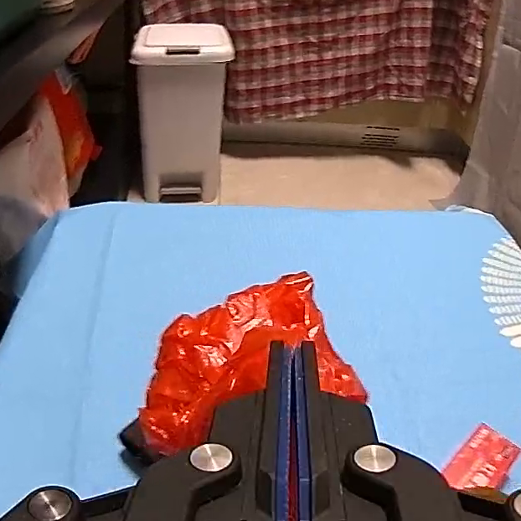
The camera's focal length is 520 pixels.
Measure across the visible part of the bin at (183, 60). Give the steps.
Real size ≈ 16.3 cm
Edges: (140, 112), (222, 112)
Apparent size = 222 − 140 = 82 px
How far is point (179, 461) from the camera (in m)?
0.07
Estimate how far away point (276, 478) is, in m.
0.08
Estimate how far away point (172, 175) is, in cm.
106.5
